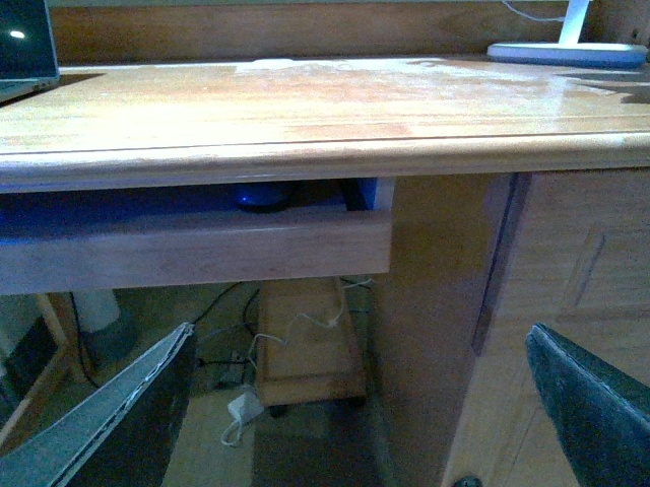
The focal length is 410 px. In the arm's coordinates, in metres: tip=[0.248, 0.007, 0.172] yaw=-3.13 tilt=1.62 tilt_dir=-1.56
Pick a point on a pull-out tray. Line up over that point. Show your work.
Pull-out tray: pixel (192, 249)
Where the gripper would land: (356, 372)
Offset right in the picture ~ -0.104 m
Offset up in the picture ~ 0.174 m
Picture right, in the arm's axes = (cos(yaw), sin(yaw)) = (cos(-3.13), sin(-3.13)) = (-1.000, -0.012)
Picture up, in the arm's axes = (-sin(yaw), cos(yaw)) = (0.012, -1.000)
Move = offset right * picture right + offset up * picture up = -0.104 * (-1.000, -0.012) + 0.174 * (0.012, -1.000) = (0.106, -0.173) m
New position = tip + move = (0.248, 0.007) + (0.106, -0.173) = (0.354, -0.166) m
Distance to move = sqrt(0.106**2 + (-0.173)**2) = 0.203 m
Lined up before the move (within 0.02 m)? 0.203 >= 0.02, so no
